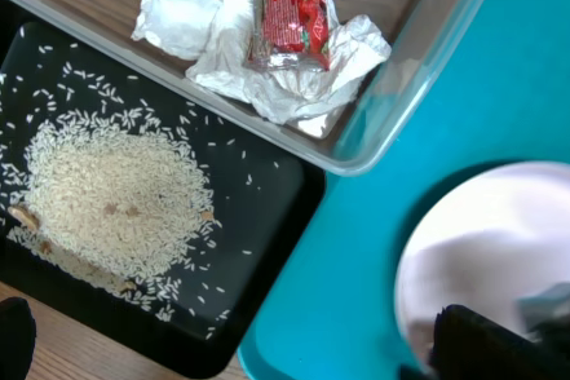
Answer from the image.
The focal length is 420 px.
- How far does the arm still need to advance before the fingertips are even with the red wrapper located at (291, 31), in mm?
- 204 mm
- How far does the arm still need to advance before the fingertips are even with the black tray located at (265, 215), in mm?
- 208 mm
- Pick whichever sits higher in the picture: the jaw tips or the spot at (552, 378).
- the jaw tips
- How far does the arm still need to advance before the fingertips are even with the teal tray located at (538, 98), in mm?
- 230 mm
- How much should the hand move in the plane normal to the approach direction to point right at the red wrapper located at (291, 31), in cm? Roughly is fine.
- 3 cm right / 4 cm up
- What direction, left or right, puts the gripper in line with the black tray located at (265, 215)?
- right
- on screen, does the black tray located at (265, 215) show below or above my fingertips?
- above
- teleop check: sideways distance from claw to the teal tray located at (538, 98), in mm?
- 223 mm right
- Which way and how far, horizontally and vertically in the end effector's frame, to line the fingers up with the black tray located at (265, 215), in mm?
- 23 mm right / 101 mm down
